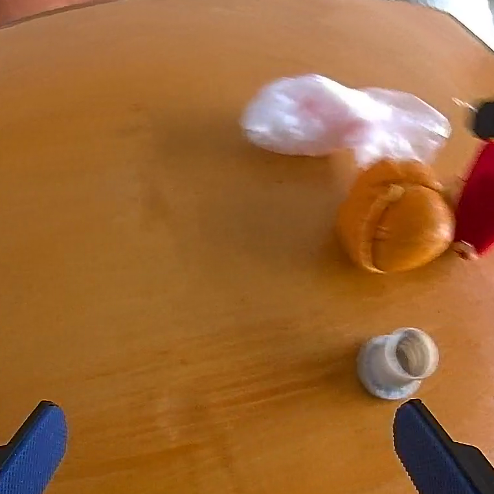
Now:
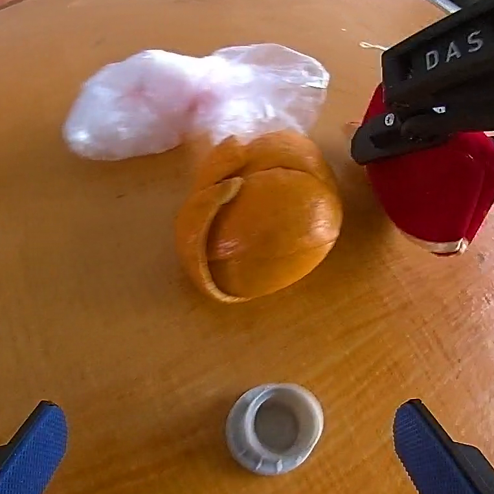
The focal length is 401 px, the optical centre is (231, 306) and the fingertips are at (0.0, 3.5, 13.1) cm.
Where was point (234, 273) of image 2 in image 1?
[384, 250]
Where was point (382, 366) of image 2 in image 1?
[461, 340]
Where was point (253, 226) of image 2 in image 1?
[406, 219]
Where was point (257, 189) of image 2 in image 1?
[412, 196]
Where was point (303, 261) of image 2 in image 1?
[430, 252]
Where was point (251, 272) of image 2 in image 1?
[393, 253]
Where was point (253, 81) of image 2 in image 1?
[393, 119]
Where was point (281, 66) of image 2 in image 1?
[415, 113]
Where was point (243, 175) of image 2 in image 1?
[400, 185]
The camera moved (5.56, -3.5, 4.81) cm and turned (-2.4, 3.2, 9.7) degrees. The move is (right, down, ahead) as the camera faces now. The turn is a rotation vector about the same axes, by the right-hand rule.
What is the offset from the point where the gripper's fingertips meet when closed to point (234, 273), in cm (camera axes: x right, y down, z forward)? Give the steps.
Same point in image 1: (384, 250)
Lens distortion: too large to triangulate
Depth by eye ≈ 14.1 cm
Right of the camera = (x - centre x) · depth / focal length = (234 - 231) · 14.1 / 401 = 0.1 cm
Down from the camera = (y - centre y) · depth / focal length = (273 - 306) · 14.1 / 401 = -1.2 cm
Offset = (right, down, depth) - fingertips = (0.1, -1.2, 14.1) - (0.0, 3.5, 13.1) = (0.1, -4.7, 1.0) cm
Would closing now pinch that exact spot? no
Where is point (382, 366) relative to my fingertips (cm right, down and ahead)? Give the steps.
Same point in image 1: (461, 340)
Lens distortion: noticeable, but triangulation still works here
With the camera's turn undone = (461, 340) rotated by (2.4, -3.2, -9.7) degrees = (433, 286)
Parallax in y = 286 - 366 = -80 px
Pixels from centre = 286 - 306 = -20 px
Depth = (focal length · move down - pixels from centre · move ahead) / parallax = (401 · (-3.5) - (-20) · 4.81) / (-80) = (-1403.5 - (-96.2)) / (-80) = -1307.3 / (-80) = 16.3 cm
Right of the camera ≈ 6.5 cm
Down from the camera ≈ 2.5 cm
Offset = (right, down, depth) - fingertips = (6.5, 2.5, 16.3) - (0.0, 3.5, 13.1) = (6.5, -1.0, 3.2) cm
Would closing now pinch that exact spot? no
